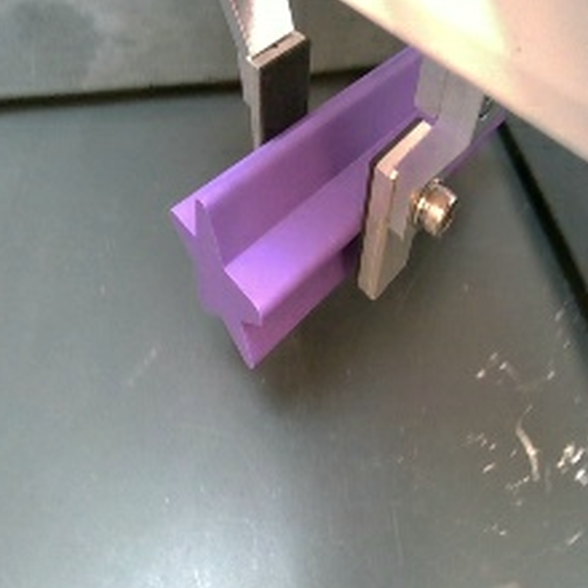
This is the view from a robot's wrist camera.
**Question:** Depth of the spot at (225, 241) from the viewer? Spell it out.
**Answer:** Twelve centimetres

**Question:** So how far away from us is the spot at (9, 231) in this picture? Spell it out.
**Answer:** Twenty centimetres

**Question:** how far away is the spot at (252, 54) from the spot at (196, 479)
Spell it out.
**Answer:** Eleven centimetres

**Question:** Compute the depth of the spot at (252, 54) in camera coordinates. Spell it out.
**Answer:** Thirteen centimetres

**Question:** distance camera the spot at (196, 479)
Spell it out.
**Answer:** Fourteen centimetres

